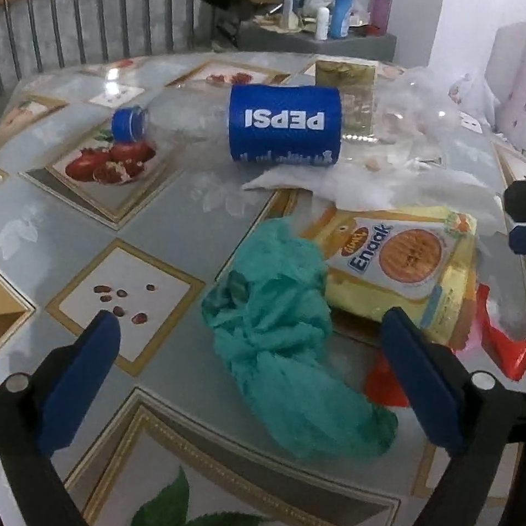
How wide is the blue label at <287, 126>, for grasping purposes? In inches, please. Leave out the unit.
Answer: 3.0
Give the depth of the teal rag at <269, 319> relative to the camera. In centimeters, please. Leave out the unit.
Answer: 12.5
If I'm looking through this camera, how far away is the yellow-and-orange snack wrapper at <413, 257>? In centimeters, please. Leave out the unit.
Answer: 17.1
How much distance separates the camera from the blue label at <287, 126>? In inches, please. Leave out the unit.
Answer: 8.8
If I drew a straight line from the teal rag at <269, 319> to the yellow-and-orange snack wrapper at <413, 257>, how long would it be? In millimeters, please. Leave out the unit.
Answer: 96
